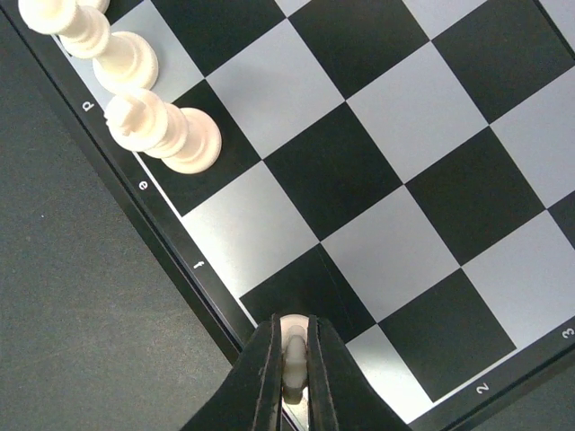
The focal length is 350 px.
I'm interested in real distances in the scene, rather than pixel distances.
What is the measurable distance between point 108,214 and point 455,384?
13.2cm

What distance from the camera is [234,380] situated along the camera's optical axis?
2.41 inches

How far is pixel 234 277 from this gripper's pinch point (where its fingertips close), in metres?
0.028

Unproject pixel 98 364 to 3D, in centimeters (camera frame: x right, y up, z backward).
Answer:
(-7.0, -5.6, -13.1)

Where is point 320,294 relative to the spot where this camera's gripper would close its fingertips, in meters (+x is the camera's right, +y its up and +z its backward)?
(0.009, 0.009, -0.015)

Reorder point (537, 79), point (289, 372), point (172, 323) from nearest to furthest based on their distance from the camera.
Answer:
point (289, 372) < point (537, 79) < point (172, 323)

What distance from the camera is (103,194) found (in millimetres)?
129

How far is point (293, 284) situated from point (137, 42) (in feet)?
0.286

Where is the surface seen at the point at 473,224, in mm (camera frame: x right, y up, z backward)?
(59, -3, -108)

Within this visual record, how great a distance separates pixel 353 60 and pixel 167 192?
0.233 ft

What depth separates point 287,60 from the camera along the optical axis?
108mm

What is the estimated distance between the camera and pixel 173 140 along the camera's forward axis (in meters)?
0.083

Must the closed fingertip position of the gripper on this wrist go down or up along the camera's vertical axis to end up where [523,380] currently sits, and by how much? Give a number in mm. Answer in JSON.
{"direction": "down", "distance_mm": 18}

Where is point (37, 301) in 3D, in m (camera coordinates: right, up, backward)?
(-0.094, -0.032, -0.132)

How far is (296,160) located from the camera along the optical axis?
4.31 inches

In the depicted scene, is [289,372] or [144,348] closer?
[289,372]

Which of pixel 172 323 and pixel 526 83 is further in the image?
pixel 172 323

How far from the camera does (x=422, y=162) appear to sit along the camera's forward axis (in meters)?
0.108

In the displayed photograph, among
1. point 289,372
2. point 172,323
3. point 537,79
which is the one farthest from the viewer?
point 172,323

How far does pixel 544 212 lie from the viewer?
10.7 centimetres

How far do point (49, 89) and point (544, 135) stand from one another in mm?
157

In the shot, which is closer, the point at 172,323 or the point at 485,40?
the point at 485,40

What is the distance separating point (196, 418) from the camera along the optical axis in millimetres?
51

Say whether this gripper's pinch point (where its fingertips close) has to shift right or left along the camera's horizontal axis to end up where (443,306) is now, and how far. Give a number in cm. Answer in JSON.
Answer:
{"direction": "right", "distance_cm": 4.7}

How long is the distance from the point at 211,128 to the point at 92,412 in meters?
0.116

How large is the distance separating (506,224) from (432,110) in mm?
42

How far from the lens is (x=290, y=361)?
0.084 meters
